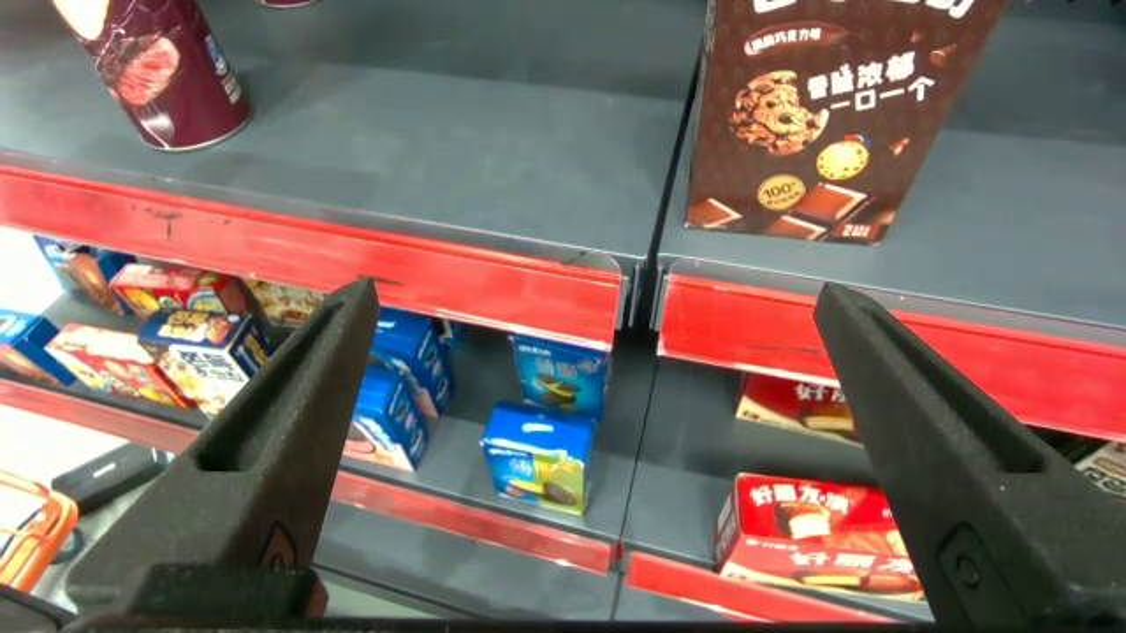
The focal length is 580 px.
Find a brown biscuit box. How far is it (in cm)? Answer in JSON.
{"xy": [834, 76], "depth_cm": 21.6}
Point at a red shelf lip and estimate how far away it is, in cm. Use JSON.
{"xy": [482, 287], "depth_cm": 29.6}
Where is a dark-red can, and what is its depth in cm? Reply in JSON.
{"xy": [146, 37], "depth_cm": 30.3}
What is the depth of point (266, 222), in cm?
30.6
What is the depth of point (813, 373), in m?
0.29
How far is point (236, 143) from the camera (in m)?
0.35
